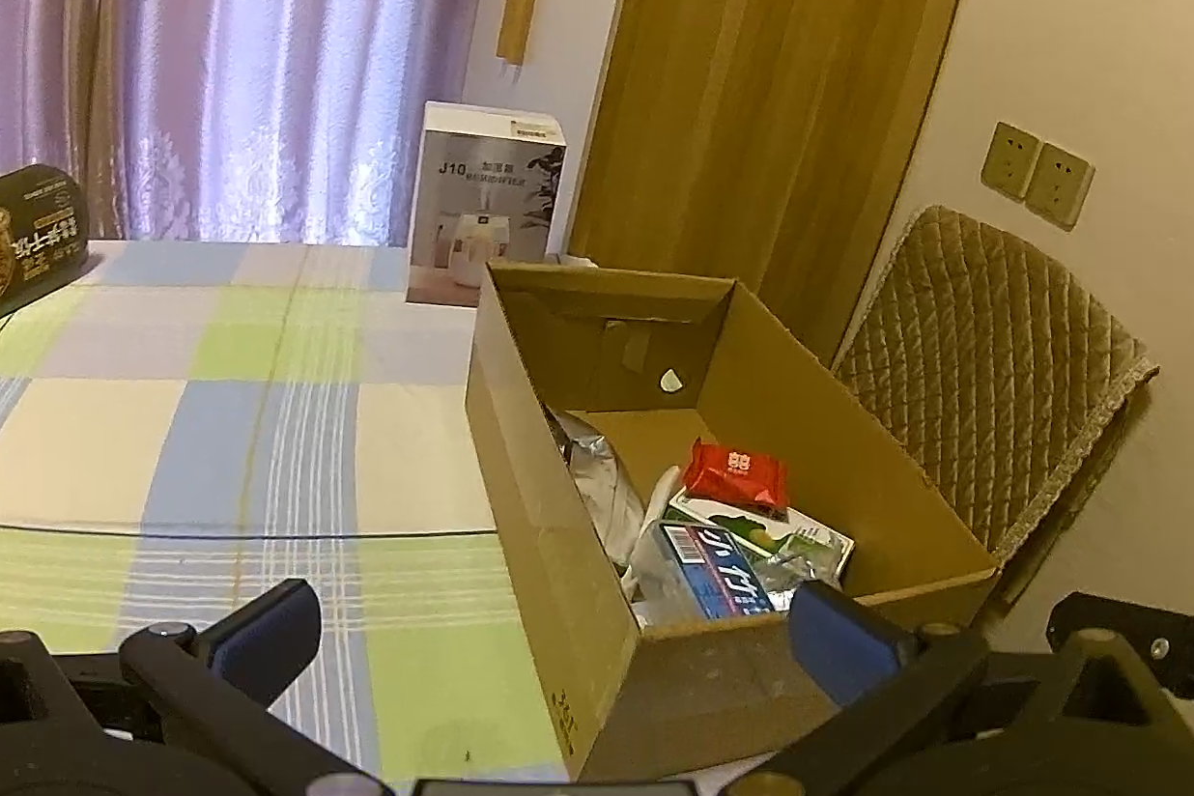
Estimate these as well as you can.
### If you measured from the camera, would the red packet or the blue-labelled pack be closer?
The nearer one is the blue-labelled pack.

### If you measured from the camera, would the quilted chair or the green-and-white carton at (764, 536) be closer?
The nearer one is the green-and-white carton.

### If you measured from the camera, would the foil bag or the white carton at (489, 213) be closer?
The nearer one is the foil bag.

### What's the actual width across the red packet (mm)?
37 millimetres, roughly.

